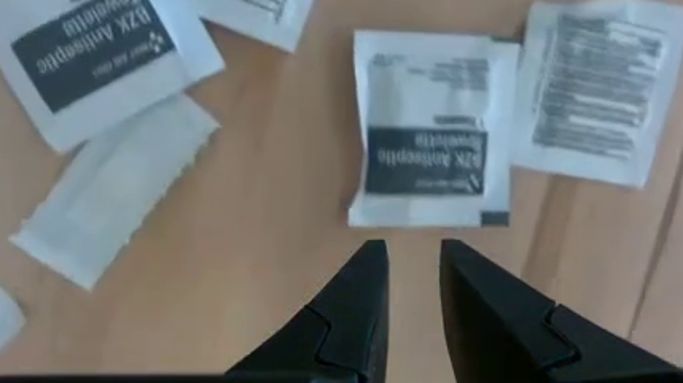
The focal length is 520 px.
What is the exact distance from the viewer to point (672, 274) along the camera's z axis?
0.167 m

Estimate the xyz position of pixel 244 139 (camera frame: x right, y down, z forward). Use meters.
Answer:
(-0.027, -0.015, 0.147)

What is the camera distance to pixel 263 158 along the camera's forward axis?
149mm

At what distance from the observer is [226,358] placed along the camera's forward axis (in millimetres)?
156

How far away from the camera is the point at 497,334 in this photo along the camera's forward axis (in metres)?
0.073

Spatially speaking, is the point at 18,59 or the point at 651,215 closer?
the point at 18,59

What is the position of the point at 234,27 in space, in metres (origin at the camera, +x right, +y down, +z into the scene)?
(-0.029, -0.045, 0.142)

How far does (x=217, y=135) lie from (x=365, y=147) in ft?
0.136

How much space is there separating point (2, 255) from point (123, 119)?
49 millimetres

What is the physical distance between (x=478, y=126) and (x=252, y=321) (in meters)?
0.088

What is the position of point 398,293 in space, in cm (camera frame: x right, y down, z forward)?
(1.8, 3.1, 15.8)

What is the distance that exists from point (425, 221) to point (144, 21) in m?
0.095

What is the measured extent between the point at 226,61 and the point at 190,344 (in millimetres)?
82

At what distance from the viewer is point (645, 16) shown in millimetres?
151

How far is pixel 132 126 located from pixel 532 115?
4.50 inches

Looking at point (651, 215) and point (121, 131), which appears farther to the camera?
point (651, 215)

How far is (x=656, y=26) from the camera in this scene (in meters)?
0.152

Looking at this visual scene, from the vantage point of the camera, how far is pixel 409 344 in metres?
0.161

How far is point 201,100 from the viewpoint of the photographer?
0.145 m

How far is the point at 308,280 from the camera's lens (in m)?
0.155
